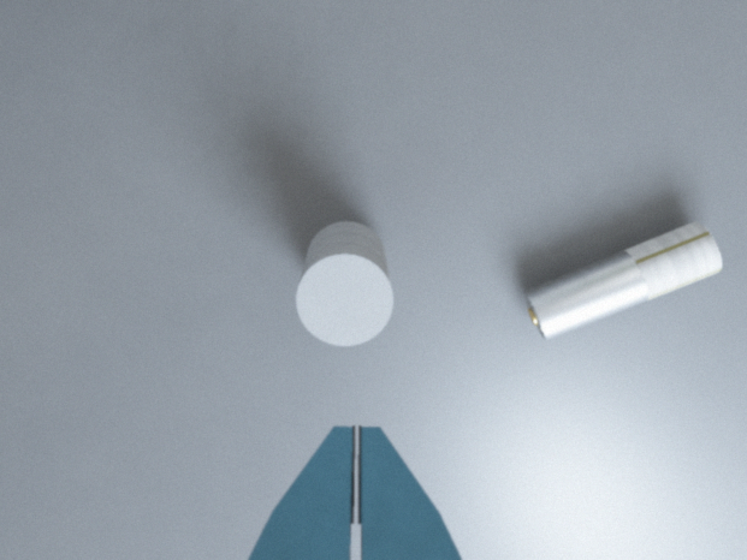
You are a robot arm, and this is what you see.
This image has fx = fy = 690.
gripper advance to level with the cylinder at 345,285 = 0.07 m.
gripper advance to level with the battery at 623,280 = 0.11 m.
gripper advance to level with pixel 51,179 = 0.12 m.
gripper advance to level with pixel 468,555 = 0.13 m.
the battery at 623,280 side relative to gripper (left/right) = Right.
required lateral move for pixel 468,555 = Right.
